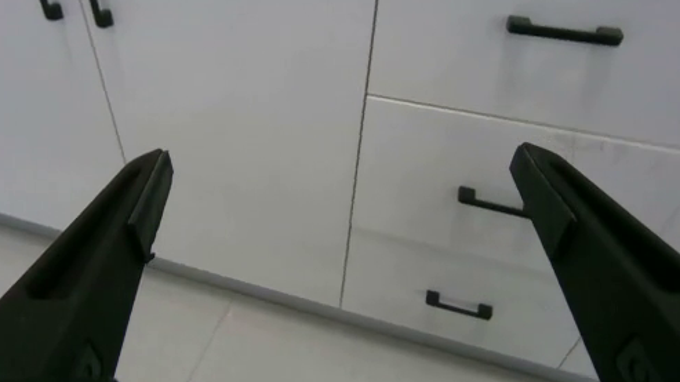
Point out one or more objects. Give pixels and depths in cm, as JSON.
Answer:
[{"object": "white drawer fronts", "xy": [458, 155], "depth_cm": 54.8}]

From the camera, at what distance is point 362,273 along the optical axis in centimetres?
70.5

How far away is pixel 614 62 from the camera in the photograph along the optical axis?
0.458 m

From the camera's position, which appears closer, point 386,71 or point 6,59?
point 386,71

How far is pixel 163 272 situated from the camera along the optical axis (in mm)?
872

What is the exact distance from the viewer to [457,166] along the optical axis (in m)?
0.557

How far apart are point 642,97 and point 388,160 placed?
10.62 inches

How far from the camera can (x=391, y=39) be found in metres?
0.486

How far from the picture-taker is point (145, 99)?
60.8cm

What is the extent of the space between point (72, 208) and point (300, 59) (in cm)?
55.2

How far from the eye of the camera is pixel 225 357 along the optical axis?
77.8 cm

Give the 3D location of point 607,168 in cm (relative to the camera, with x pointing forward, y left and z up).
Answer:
(52.0, -29.6, 2.4)

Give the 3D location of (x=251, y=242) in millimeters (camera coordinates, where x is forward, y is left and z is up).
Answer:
(722, 146, -84)

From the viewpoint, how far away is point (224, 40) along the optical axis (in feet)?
1.738

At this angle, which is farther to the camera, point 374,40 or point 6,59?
point 6,59

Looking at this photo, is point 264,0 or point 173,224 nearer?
point 264,0

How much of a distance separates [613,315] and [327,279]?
654 mm
